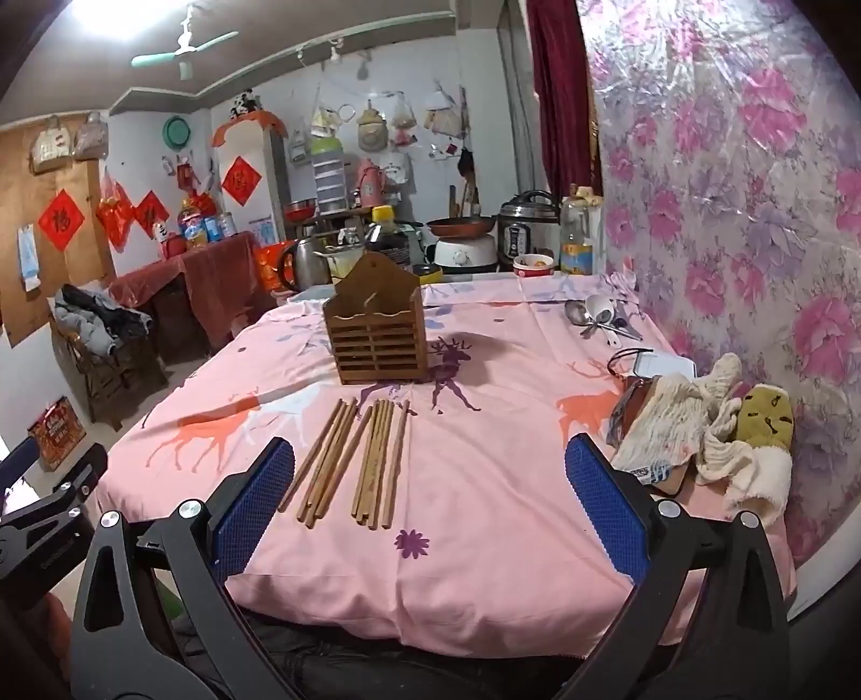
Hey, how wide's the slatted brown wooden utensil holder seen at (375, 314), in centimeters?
The slatted brown wooden utensil holder seen at (375, 314): about 15.2 centimeters.
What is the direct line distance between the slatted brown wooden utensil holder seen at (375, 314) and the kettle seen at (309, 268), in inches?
Somewhere around 34.4 inches.
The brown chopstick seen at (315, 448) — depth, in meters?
0.391 meters from the camera.
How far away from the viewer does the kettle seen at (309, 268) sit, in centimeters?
Roughly 121.6 centimeters.
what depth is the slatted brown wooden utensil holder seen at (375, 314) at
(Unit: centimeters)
Looks like 47.9 centimeters.
